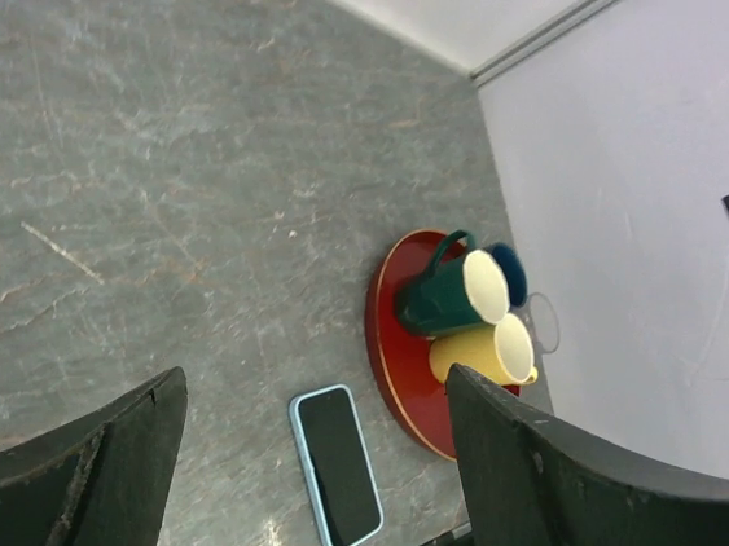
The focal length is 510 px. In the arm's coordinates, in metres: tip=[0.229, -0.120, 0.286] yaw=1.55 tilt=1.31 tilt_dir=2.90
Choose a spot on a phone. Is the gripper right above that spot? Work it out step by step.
Phone: pixel (324, 417)
Spot straight below the gripper: (66, 445)
Error right in the picture ≈ 0.227 m
Error up in the picture ≈ 0.040 m
Picture right, in the arm's axes = (cos(yaw), sin(yaw)) = (cos(1.55), sin(1.55)) = (0.021, 1.000)
Picture up, in the arm's axes = (-sin(yaw), cos(yaw)) = (-1.000, 0.021)
Move = error right · picture right + error up · picture up = 0.227 · (0.021, 1.000) + 0.040 · (-1.000, 0.021) = (-0.035, 0.228) m
Target = tip + move = (0.229, -0.120) + (-0.035, 0.228) = (0.194, 0.108) m
Length of the move = √((-0.035)² + 0.228²) = 0.231 m
Lined up (within 0.02 m)? 0.231 ≥ 0.02, so no
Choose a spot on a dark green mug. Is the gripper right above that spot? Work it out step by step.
Dark green mug: pixel (457, 294)
Spot straight below the gripper: (66, 445)
Error right in the picture ≈ 0.330 m
Error up in the picture ≈ 0.165 m
Picture right, in the arm's axes = (cos(yaw), sin(yaw)) = (cos(1.55), sin(1.55)) = (0.021, 1.000)
Picture up, in the arm's axes = (-sin(yaw), cos(yaw)) = (-1.000, 0.021)
Move = error right · picture right + error up · picture up = 0.330 · (0.021, 1.000) + 0.165 · (-1.000, 0.021) = (-0.158, 0.333) m
Target = tip + move = (0.229, -0.120) + (-0.158, 0.333) = (0.071, 0.213) m
Length of the move = √((-0.158)² + 0.333²) = 0.369 m
Lined up (within 0.02 m)? 0.369 ≥ 0.02, so no
